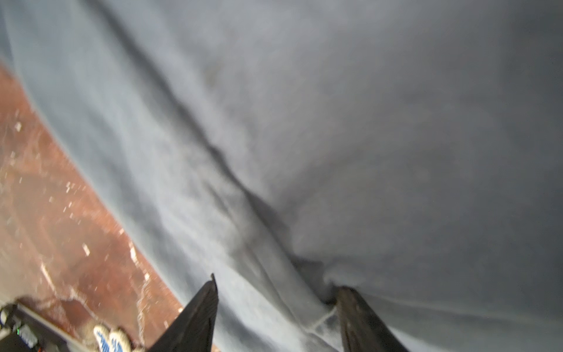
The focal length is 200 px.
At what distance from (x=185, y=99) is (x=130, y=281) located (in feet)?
0.572

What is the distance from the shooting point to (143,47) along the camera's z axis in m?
0.081

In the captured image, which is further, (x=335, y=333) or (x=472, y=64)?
(x=335, y=333)

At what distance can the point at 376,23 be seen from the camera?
0.061 meters

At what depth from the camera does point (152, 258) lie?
0.483ft

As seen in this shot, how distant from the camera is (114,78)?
3.50 inches

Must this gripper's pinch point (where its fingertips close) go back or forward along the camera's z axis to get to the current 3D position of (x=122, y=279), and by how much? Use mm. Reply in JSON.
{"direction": "forward", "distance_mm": 86}

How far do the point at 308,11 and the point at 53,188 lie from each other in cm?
24.6

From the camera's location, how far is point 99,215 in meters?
0.161

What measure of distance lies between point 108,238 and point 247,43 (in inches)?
7.36

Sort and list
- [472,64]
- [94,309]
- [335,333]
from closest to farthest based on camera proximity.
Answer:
1. [472,64]
2. [335,333]
3. [94,309]

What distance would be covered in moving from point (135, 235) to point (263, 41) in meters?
0.154

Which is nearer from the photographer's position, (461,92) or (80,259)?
(461,92)

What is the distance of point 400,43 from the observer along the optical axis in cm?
6.1

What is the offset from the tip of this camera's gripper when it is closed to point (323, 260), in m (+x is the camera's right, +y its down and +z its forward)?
(0.024, -0.013, 0.000)

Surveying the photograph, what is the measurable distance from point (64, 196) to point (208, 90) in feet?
0.630

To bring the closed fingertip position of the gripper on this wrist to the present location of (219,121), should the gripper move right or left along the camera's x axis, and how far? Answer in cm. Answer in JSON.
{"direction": "left", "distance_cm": 2.2}

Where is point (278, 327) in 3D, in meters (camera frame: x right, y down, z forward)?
(0.002, 0.083, 0.117)

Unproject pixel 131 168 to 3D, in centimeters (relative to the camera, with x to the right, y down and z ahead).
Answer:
(-8.9, -0.5, 12.3)

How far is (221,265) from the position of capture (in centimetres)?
11.9

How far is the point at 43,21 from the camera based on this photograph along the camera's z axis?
0.322ft

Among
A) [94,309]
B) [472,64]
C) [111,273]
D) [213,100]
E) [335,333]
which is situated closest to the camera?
[472,64]

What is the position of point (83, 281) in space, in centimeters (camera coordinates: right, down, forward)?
(-21.0, 10.7, 21.6)

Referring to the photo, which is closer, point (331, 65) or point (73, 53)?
point (331, 65)

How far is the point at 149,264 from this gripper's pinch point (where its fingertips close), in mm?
113

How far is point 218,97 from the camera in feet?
0.257

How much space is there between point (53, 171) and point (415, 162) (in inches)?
10.15
